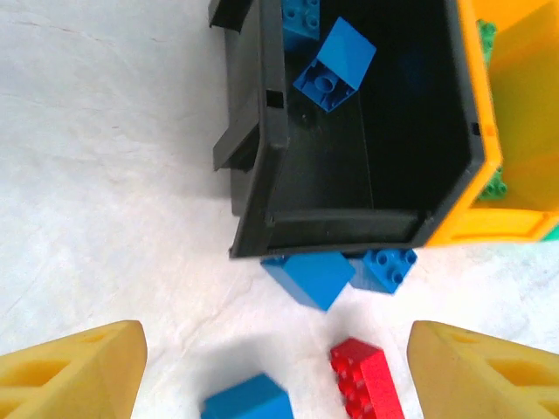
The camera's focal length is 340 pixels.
**Question:** depth of the blue brick at column 334, row 74
a. 205 mm
b. 399 mm
**Answer:** a

**Question:** Quick check: width of the blue brick at column 334, row 74?
a. 31 mm
b. 21 mm
**Answer:** a

**Question:** Need the blue brick at column 334, row 74's length.
a. 49 mm
b. 80 mm
c. 213 mm
d. 130 mm
**Answer:** a

**Question:** Work out how far the red lego at column 360, row 364 is from the camera's viewpoint.
a. 200 mm
b. 120 mm
**Answer:** a

